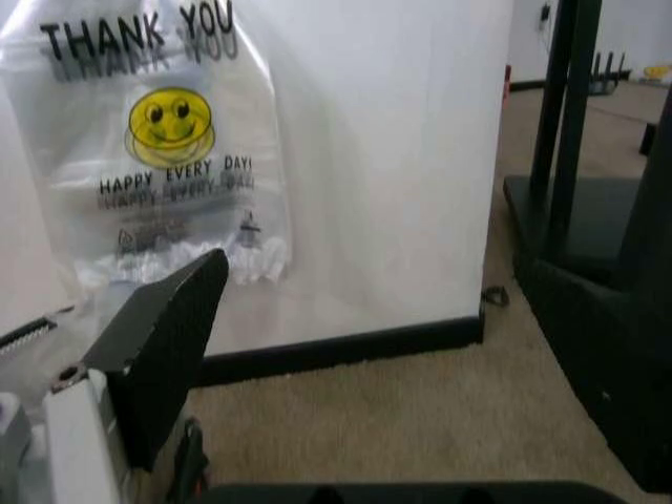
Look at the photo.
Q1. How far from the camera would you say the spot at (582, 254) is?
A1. 76.6 centimetres

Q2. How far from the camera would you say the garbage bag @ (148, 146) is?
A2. 45.9 centimetres

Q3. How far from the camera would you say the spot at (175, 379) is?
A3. 8.6 centimetres

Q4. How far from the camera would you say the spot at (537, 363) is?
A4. 63.3 centimetres

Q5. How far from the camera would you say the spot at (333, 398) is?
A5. 61.1 centimetres

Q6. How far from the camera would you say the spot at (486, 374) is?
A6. 62.6 centimetres

